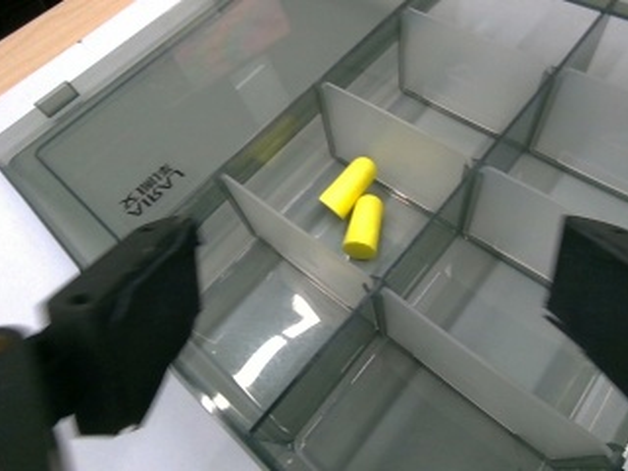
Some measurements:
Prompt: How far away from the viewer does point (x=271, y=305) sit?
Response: 15.8cm.

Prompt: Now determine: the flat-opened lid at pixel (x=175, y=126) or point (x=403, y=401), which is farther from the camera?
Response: The flat-opened lid at pixel (x=175, y=126).

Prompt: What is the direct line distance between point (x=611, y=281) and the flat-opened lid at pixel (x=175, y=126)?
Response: 19.5cm.

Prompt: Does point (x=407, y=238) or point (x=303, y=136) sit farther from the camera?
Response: Point (x=303, y=136).

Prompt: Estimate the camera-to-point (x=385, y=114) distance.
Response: 13.7cm.

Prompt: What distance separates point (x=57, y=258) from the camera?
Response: 19.0cm.

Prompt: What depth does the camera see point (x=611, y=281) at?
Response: 7.3cm.

